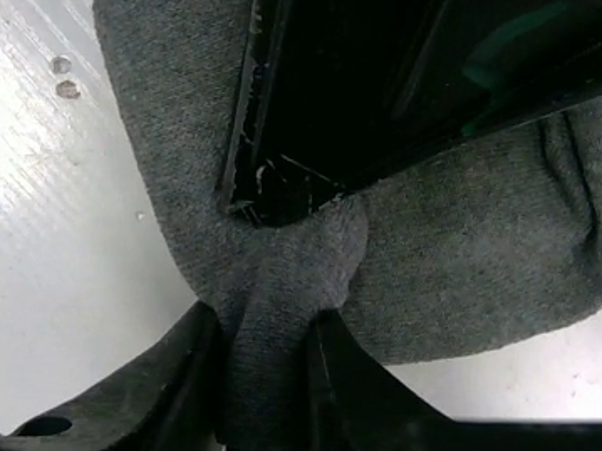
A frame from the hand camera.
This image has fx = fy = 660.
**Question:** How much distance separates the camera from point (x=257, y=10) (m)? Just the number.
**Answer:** 0.093

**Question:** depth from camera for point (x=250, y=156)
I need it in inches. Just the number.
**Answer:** 4.5

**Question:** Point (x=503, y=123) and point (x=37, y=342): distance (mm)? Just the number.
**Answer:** 108

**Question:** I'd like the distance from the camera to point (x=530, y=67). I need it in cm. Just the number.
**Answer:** 9.8

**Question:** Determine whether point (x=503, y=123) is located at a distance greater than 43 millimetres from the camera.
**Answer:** yes

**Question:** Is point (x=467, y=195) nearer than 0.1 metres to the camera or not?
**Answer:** no

